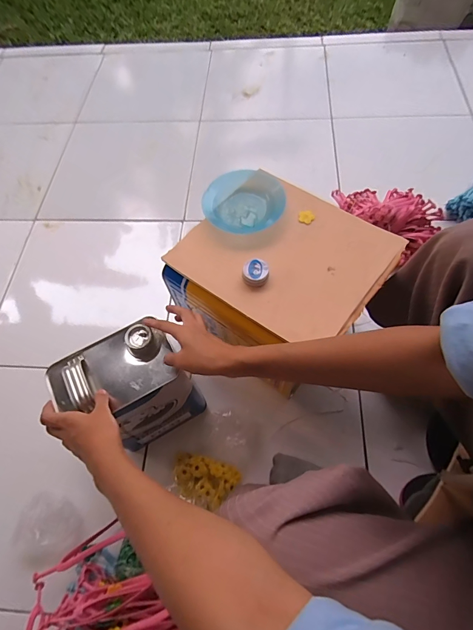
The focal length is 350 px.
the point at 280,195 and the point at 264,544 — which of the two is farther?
the point at 280,195

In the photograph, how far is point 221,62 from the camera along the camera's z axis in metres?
1.173

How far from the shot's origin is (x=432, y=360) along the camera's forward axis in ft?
1.031

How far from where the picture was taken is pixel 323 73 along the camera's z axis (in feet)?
3.792

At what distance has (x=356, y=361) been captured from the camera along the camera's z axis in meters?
0.340

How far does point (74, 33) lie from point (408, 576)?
7.465ft

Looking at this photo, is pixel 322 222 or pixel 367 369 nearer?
pixel 367 369

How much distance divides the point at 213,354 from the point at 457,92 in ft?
4.607

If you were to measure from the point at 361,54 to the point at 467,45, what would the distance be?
0.322 meters

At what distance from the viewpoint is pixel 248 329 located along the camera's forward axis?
1.645ft

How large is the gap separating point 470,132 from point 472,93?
0.413 metres

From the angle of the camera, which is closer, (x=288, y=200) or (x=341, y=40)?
(x=288, y=200)

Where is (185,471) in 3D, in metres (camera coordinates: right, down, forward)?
(-0.085, 0.261, 0.578)

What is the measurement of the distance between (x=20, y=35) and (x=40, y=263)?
1589mm

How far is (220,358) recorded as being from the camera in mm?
388

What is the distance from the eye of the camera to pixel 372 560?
11.17 inches

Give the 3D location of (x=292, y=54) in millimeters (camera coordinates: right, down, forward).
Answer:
(184, -857, 1138)

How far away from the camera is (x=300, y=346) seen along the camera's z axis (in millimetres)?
370

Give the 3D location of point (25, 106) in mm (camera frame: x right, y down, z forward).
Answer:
(-684, -676, 1122)

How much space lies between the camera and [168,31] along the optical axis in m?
1.664

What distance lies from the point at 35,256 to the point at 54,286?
8.2 cm

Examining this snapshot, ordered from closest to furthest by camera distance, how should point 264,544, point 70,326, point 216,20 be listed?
1. point 264,544
2. point 70,326
3. point 216,20

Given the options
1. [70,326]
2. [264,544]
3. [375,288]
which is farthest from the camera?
[70,326]
